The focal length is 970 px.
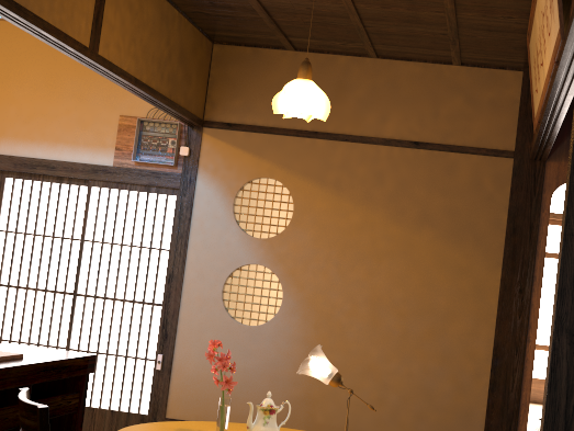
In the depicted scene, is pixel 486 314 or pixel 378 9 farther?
pixel 486 314

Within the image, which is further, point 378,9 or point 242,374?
point 242,374

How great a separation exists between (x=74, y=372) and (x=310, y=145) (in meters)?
2.47

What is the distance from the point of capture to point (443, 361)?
20.8 feet

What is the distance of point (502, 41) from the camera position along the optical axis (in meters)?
5.78

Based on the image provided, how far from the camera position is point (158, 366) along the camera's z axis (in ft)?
22.0

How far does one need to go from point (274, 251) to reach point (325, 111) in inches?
39.9

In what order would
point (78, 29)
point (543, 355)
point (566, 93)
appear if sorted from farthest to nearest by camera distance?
point (543, 355)
point (78, 29)
point (566, 93)

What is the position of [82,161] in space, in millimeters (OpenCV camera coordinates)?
(-1418, -375, 6976)

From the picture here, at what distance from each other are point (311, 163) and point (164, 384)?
180 cm

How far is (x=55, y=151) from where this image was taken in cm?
703

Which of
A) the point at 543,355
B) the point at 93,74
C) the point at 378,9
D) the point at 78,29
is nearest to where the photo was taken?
the point at 78,29

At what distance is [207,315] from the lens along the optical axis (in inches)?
264

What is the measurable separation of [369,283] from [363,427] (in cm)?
95

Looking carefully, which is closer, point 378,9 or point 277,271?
point 378,9

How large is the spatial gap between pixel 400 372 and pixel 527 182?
152 cm

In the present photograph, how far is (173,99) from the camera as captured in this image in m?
6.21

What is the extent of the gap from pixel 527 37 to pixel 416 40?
2.58 ft

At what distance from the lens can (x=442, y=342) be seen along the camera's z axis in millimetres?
6362

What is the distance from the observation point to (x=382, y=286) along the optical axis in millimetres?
6474

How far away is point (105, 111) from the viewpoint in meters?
6.97

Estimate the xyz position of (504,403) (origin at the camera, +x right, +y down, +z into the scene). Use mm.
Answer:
(1415, 1225, 6237)

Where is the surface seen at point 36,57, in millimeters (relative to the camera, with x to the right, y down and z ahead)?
(-1764, -1120, 7113)
